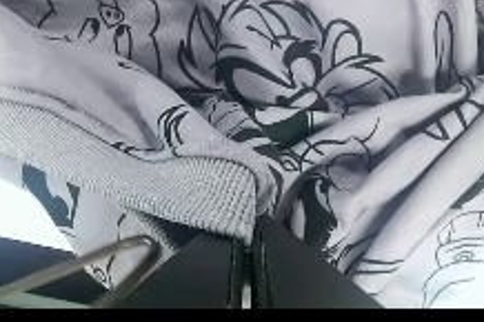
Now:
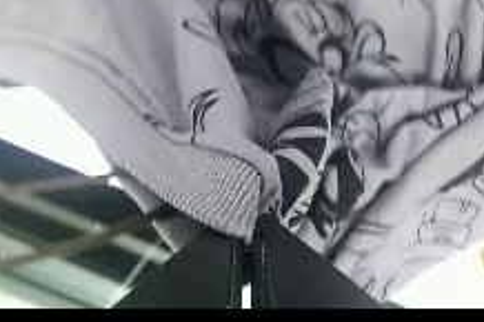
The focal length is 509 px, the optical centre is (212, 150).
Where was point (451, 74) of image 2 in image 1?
[444, 67]
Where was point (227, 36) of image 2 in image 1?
[171, 66]
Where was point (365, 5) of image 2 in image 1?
[330, 0]
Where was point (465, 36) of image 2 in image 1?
[454, 19]
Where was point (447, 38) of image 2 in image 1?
[433, 25]
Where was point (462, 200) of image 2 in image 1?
[480, 212]
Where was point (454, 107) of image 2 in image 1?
[456, 112]
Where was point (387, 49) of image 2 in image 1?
[364, 50]
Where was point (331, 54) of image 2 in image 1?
[301, 65]
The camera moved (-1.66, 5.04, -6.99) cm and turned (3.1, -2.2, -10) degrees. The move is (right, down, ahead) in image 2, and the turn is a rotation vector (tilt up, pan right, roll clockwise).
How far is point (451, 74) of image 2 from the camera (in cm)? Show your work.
In image 1: (444, 67)
Lens distortion: small
Corrected for the turn = (444, 67) rotated by (-3.1, 2.2, 10) degrees = (475, 137)
Shift in y = 137 - 74 = 63 px
Pixels from centre = 137 - 150 = -13 px
Depth = (focal length × move down - pixels from centre × move ahead) / shift = (509 × 5.04 - (-13) × (-6.99)) / 63 = (2565.36 - 90.87) / 63 = 2474.49 / 63 = 39.3 cm
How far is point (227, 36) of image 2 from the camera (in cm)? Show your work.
In image 1: (171, 66)
Lens distortion: small
Corrected for the turn = (171, 66) rotated by (-3.1, 2.2, 10) degrees = (203, 90)
Shift in y = 90 - 36 = 54 px
Pixels from centre = 90 - 150 = -60 px
Depth = (focal length × move down - pixels from centre × move ahead) / shift = (509 × 5.04 - (-60) × (-6.99)) / 54 = (2565.36 - 419.4) / 54 = 2145.96 / 54 = 39.7 cm
